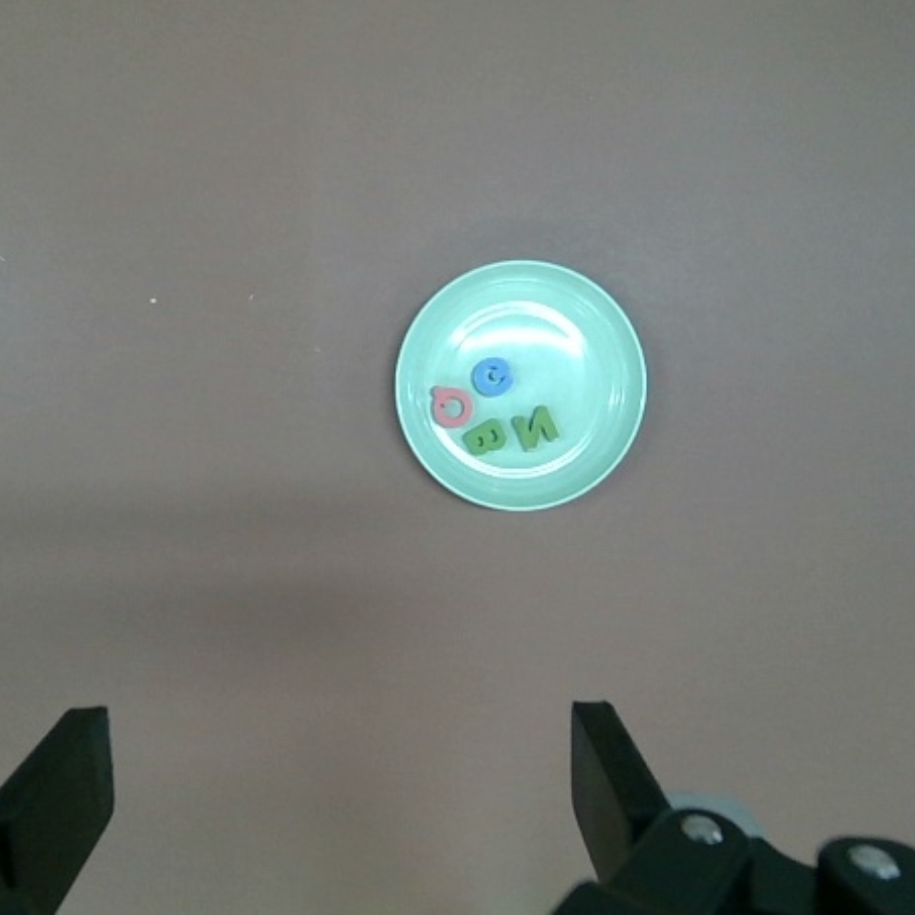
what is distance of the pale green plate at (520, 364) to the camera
Approximately 63.6 centimetres
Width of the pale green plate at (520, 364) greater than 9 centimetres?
Yes
